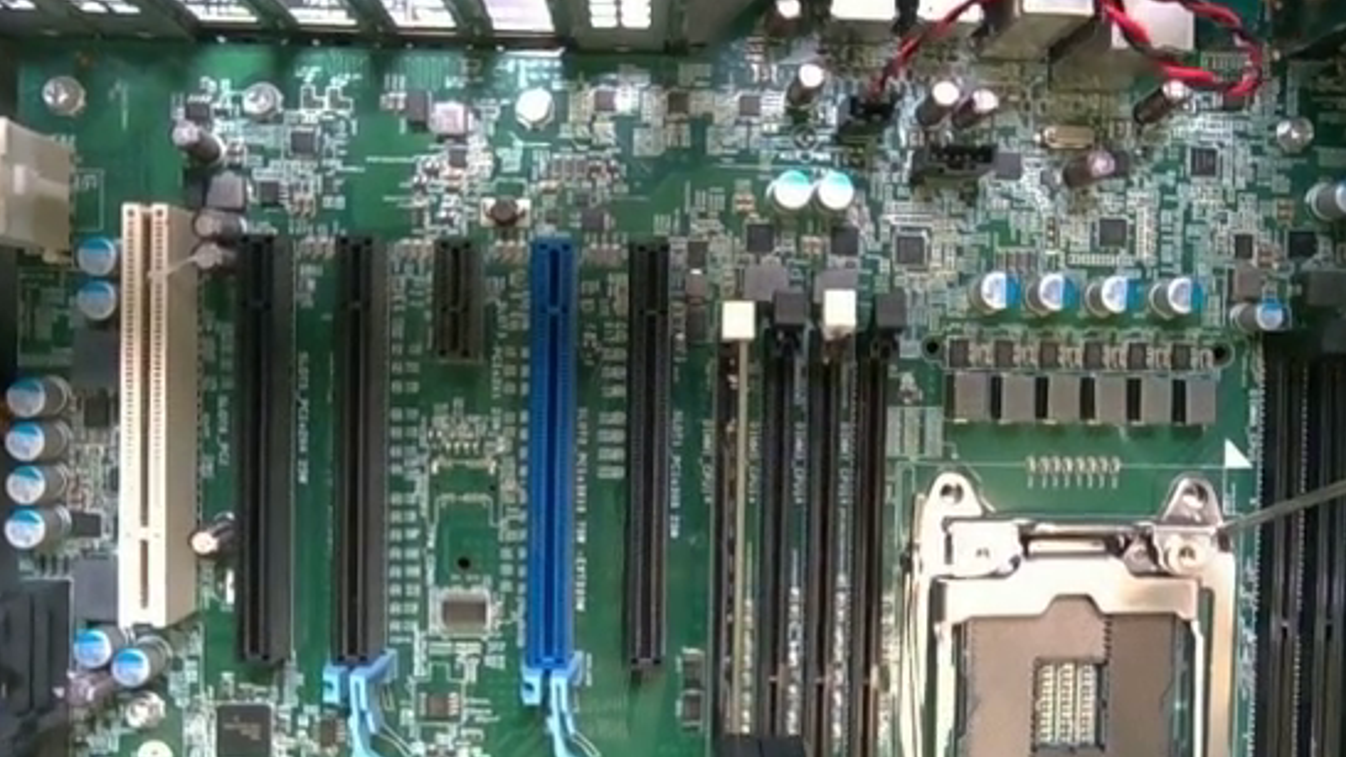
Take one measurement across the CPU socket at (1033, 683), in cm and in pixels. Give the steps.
True size ~ 7.7 cm
Endpoints: (901, 681), (1231, 688)
Size in the image = sqrt((1231 - 901)**2 + (688 - 681)**2) = 330 px
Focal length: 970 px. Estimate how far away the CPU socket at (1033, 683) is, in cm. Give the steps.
Distance = focal length * true size / size in the image = 970 * 7.7 / 330 = 22.6 cm
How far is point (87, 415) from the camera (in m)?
0.207
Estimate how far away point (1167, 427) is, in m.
0.219
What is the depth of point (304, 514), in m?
0.211
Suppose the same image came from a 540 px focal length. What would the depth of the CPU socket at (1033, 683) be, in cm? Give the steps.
Distance = focal length * true size / size in the image = 540 * 7.7 / 330 = 12.6 cm
